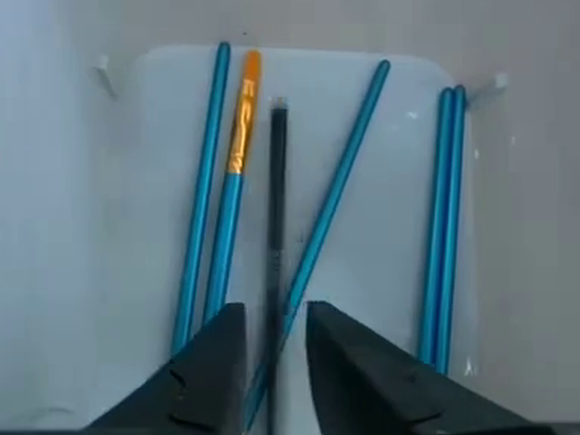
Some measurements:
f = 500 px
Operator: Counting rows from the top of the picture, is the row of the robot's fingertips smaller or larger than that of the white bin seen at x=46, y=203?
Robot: Larger
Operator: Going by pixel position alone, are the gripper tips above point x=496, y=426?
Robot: Yes
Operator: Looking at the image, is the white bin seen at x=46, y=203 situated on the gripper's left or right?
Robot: Left
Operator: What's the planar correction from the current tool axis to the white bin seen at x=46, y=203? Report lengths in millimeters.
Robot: Left: 56 mm, up: 25 mm
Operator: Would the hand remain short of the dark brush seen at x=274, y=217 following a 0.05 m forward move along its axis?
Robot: Yes
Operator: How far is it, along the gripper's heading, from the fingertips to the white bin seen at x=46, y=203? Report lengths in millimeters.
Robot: 17 mm
